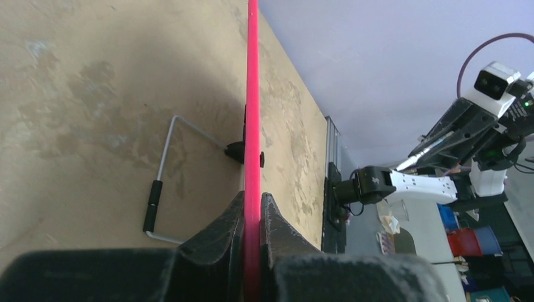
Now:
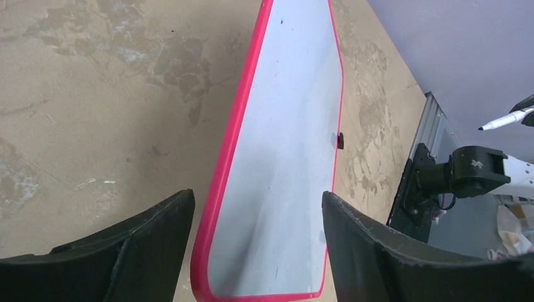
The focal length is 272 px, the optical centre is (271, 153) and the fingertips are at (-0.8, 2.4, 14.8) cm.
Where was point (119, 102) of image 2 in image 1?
[115, 196]
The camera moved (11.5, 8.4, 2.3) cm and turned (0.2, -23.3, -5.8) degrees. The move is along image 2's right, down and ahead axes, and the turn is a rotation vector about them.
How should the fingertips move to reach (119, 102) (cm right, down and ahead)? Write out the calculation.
Match in image 1: (115, 196)
Lens distortion: small
Corrected for the turn = (115, 196) rotated by (-0.2, 23.3, 5.8) degrees = (237, 183)
Disparity in x = 237 − 119 = 118 px
Pixels from centre = 237 − 271 = -34 px
Depth = (focal length × move right − pixels from centre × move ahead) / disparity = (272 × 11.5 − (-34) × 2.3) / 118 = (3128 − (-78.2)) / 118 = 3206.2 / 118 = 27.2 cm
Right of the camera = (x − centre x) × depth / focal length = (119 − 271) × 27.2 / 272 = -15.2 cm
Down from the camera = (y − centre y) × depth / focal length = (102 − 153) × 27.2 / 272 = -5.1 cm
Offset = (right, down, depth) − fingertips = (-15.2, -5.1, 27.2) − (-0.8, 2.4, 14.8) = (-14.4, -7.5, 12.4) cm
Is that point where the fingertips would close? no
